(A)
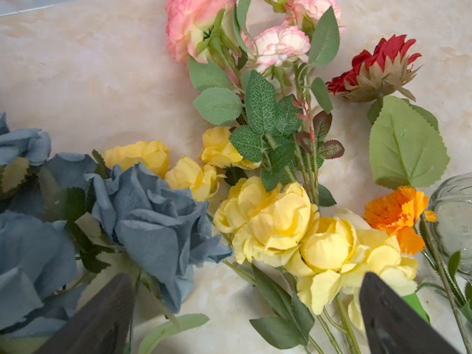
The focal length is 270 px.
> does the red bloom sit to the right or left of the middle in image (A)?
right
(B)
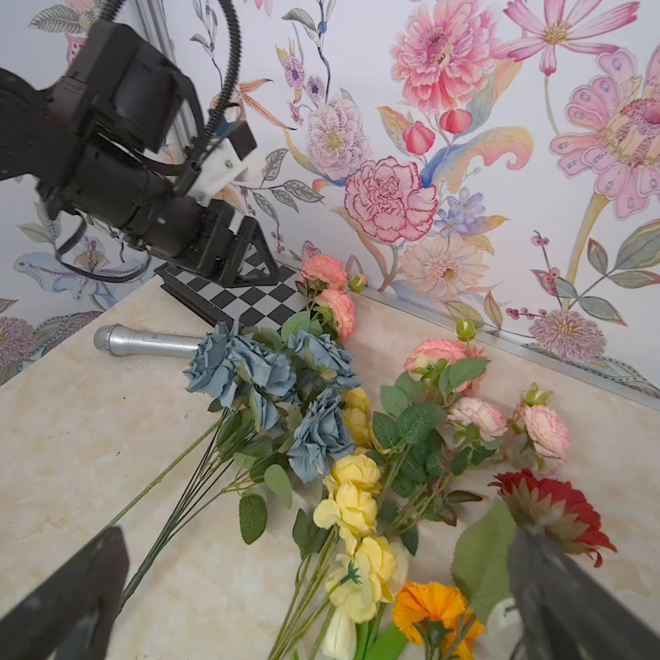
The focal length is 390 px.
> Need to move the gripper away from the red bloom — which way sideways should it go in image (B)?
left
